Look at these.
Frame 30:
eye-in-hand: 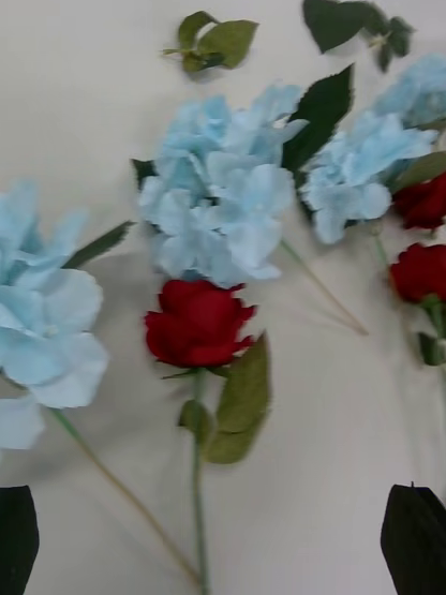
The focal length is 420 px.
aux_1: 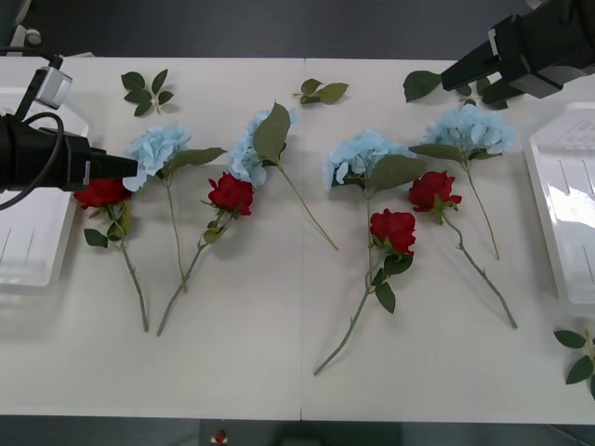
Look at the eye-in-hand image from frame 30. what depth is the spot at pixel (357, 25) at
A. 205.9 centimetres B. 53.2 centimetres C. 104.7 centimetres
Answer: B
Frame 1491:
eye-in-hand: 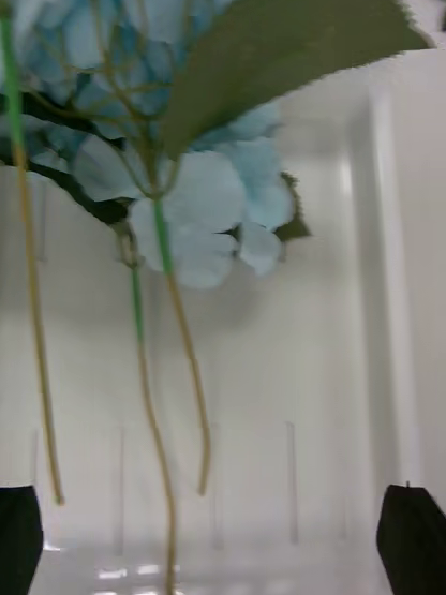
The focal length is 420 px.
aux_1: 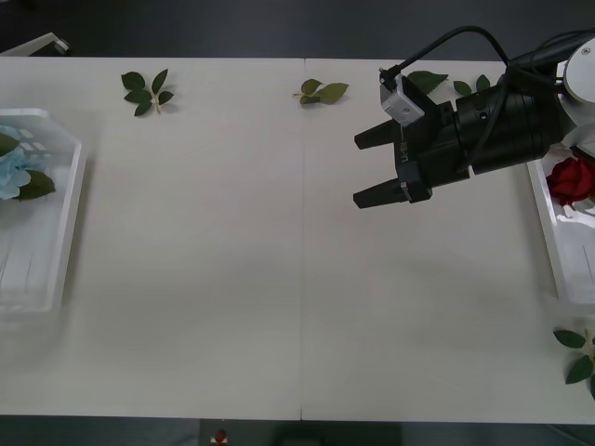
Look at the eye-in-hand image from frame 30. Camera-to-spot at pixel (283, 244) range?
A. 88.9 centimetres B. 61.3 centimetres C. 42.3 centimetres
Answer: C
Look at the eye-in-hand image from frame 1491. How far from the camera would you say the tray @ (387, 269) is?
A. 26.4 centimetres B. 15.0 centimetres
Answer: A
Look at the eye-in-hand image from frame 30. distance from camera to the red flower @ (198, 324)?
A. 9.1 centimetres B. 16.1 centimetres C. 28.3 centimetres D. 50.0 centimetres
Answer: C
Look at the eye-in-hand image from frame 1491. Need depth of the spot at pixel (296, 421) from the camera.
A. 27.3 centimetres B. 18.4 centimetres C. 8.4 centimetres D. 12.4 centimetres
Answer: A
